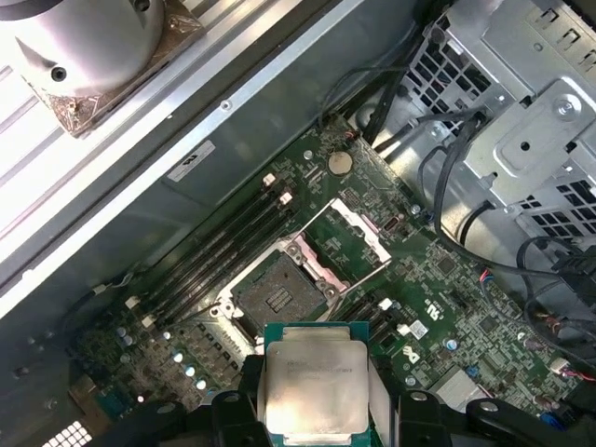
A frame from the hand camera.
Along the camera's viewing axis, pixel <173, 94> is 34.4 centimetres out.
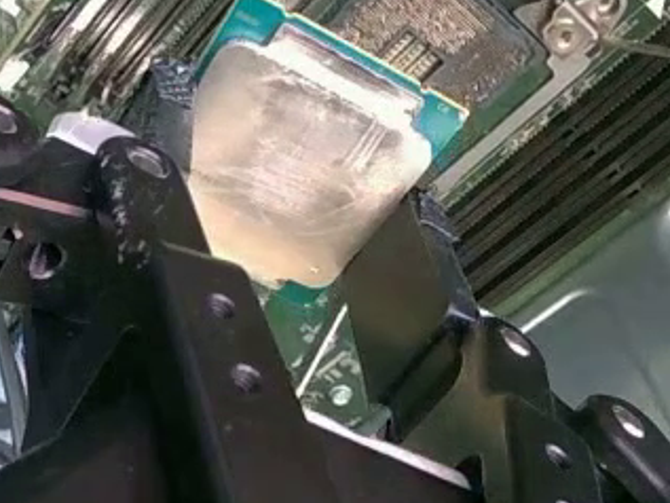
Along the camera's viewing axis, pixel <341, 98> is 13.9 centimetres out.
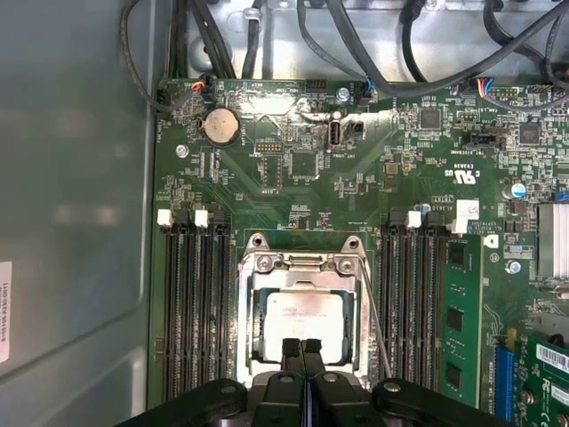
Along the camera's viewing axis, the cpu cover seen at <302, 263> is 20.0 centimetres out.
